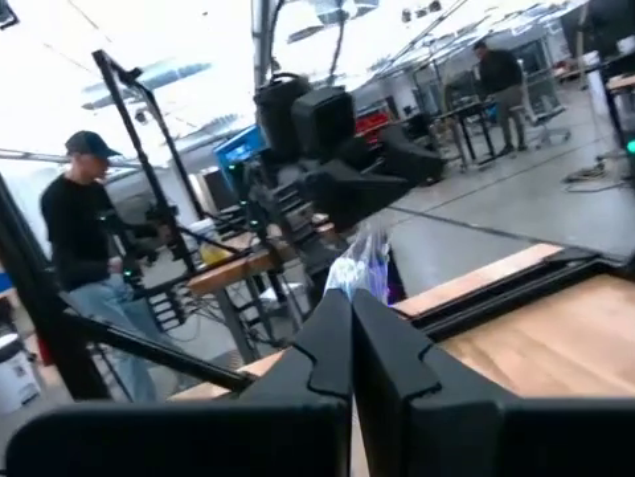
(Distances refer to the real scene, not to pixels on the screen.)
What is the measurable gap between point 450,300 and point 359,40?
4909 mm

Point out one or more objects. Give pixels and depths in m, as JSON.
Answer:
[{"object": "person", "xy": [89, 252], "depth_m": 1.959}]

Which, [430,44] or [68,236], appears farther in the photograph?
[430,44]

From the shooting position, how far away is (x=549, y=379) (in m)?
0.446

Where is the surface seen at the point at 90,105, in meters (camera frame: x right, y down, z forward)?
(-2.393, -1.401, 4.451)

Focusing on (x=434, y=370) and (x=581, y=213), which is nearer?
(x=434, y=370)

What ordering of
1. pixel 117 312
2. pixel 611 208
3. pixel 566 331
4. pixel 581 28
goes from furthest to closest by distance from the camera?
pixel 581 28 → pixel 611 208 → pixel 117 312 → pixel 566 331

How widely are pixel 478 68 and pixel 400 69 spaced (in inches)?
39.18

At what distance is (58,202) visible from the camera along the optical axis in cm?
193.2

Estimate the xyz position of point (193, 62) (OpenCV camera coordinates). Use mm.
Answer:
(-1286, -1819, 4406)

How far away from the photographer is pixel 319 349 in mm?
72

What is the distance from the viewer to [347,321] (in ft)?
0.277

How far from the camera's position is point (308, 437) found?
35 mm

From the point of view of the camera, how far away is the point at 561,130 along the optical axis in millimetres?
5621

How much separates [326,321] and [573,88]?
6547mm

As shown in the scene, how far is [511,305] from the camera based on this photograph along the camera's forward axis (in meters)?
0.610

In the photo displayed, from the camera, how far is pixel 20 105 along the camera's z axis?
4.157 meters

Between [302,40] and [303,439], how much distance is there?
5.293 meters
